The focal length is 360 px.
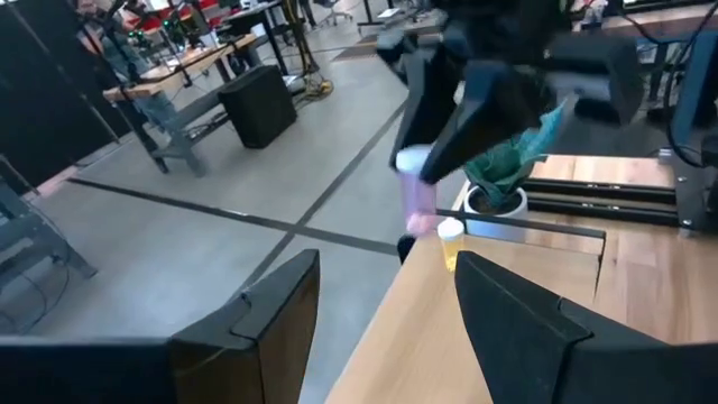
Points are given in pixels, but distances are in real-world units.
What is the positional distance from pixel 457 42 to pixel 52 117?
199.40 inches

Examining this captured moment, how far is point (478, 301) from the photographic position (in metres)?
0.090

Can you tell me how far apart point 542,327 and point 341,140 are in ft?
10.111

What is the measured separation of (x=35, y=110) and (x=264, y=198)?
3053 millimetres

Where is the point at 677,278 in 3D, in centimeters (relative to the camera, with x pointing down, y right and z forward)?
(10.0, 42.8, 48.7)

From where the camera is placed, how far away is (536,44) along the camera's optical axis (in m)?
0.222

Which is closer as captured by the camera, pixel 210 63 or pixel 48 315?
pixel 48 315

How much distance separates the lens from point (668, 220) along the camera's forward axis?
552 millimetres

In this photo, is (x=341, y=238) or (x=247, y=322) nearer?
(x=247, y=322)

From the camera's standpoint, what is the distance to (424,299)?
39.1cm

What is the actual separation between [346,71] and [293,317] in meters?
4.767

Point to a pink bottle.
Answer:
(419, 201)

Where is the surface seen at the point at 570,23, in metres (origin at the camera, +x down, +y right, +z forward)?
(-0.114, 0.131, 0.225)

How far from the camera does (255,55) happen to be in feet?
12.628

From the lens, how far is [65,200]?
3.685 metres

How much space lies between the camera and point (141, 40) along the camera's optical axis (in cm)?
322.1

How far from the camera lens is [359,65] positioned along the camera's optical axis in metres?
4.620
